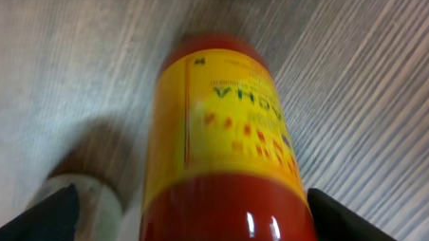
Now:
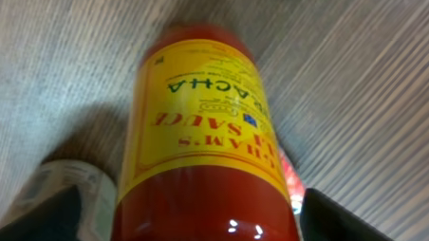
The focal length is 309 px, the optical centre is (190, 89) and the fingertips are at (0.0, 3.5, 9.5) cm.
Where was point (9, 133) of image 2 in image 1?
[15, 153]
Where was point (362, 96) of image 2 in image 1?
[348, 89]
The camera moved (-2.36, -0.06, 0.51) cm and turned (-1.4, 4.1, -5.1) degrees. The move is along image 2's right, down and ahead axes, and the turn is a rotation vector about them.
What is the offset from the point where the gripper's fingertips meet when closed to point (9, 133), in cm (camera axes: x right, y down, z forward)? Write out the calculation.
In image 1: (15, 153)
Lens distortion: small
Without the rotation = (15, 153) rotated by (1.4, -4.1, 5.1) degrees = (-20, 130)
Parallax in x = -20 - 9 = -29 px
Pixels from centre = -20 - 190 = -210 px
Depth = (focal length · move right - pixels from centre · move ahead) / parallax = (309 · (-2.36) - (-210) · 0.51) / (-29) = (-729.24 - (-107.1)) / (-29) = -622.14 / (-29) = 21.5 cm
Right of the camera = (x - centre x) · depth / focal length = (9 - 190) · 21.5 / 309 = -12.6 cm
Down from the camera = (y - centre y) · depth / focal length = (133 - 89) · 21.5 / 309 = 3.1 cm
From the fingertips = (right, down, depth) - fingertips = (-12.6, 3.1, 21.5) - (0.0, 3.5, 9.5) = (-12.6, -0.4, 12.0) cm
If I closed now, would that point be between the fingertips? no
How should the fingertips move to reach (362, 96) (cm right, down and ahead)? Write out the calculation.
In image 1: (348, 89)
Lens distortion: small
Without the rotation = (348, 89) rotated by (1.4, -4.1, 5.1) degrees = (321, 94)
Parallax in x = 321 - 362 = -41 px
Pixels from centre = 321 - 190 = 131 px
Depth = (focal length · move right - pixels from centre · move ahead) / parallax = (309 · (-2.36) - 131 · 0.51) / (-41) = (-729.24 - 66.81) / (-41) = -796.05 / (-41) = 19.4 cm
Right of the camera = (x - centre x) · depth / focal length = (362 - 190) · 19.4 / 309 = 10.8 cm
Down from the camera = (y - centre y) · depth / focal length = (96 - 89) · 19.4 / 309 = 0.4 cm
From the fingertips = (right, down, depth) - fingertips = (10.8, 0.4, 19.4) - (0.0, 3.5, 9.5) = (10.8, -3.1, 9.9) cm
If I closed now, would that point be between the fingertips? no
